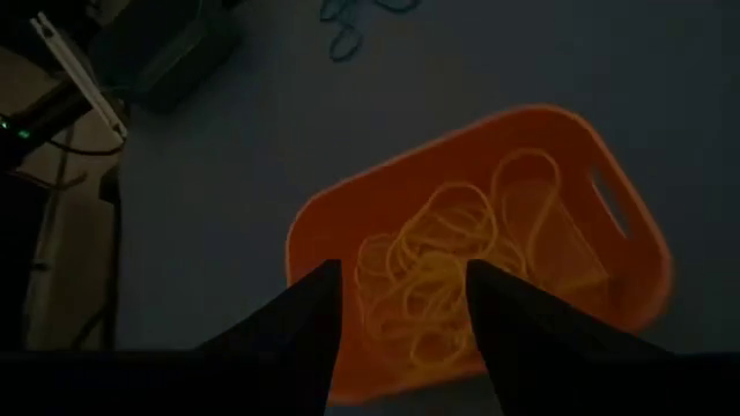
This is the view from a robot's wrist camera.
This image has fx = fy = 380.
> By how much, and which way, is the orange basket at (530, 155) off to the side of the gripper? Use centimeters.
right 6.8
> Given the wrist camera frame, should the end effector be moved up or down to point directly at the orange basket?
up
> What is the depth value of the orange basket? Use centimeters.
18.7
